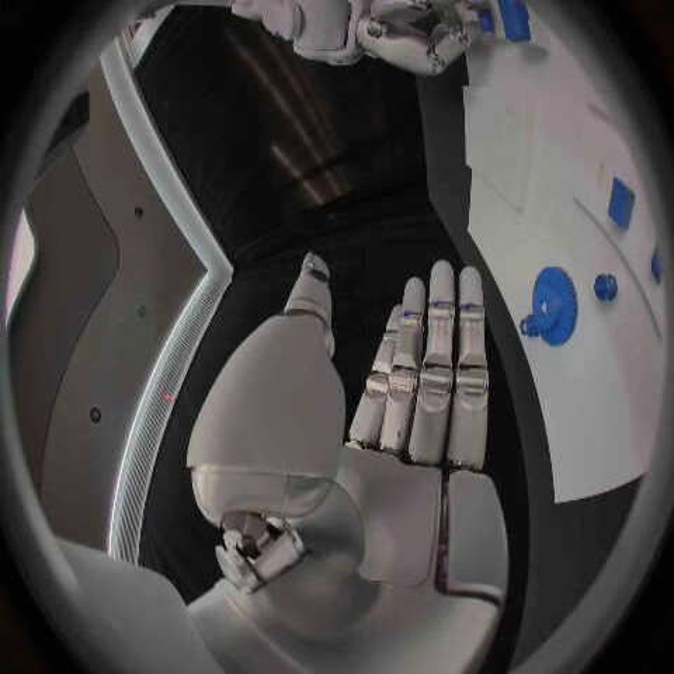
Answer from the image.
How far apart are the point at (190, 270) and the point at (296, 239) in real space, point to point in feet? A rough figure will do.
3 ft
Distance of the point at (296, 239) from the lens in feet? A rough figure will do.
5 ft
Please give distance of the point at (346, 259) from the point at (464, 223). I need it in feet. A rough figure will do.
3 ft
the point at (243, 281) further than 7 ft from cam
no
